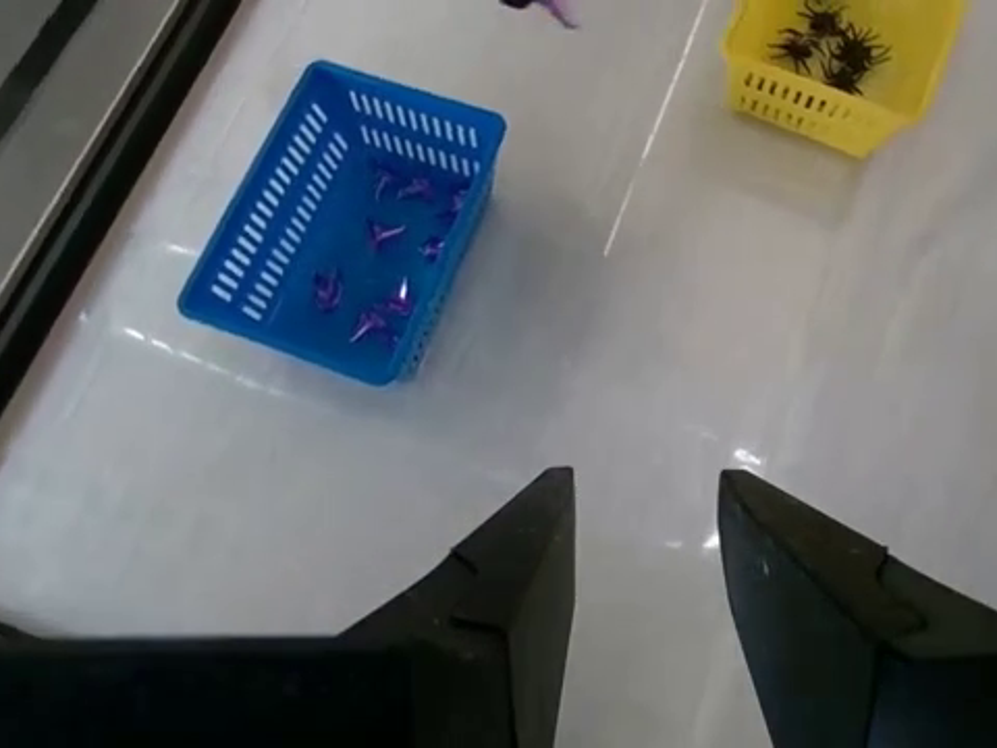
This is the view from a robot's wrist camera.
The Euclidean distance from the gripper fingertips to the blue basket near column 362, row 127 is 350 mm.
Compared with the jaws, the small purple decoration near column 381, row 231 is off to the left.
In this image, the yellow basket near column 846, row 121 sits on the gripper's right.
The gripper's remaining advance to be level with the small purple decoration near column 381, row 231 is 296 mm.
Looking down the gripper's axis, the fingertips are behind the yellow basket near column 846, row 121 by 299 mm.
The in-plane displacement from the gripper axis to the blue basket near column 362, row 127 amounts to 141 mm left and 61 mm up.
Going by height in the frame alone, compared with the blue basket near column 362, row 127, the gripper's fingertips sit lower.
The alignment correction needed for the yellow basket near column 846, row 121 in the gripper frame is 131 mm right and 64 mm up.
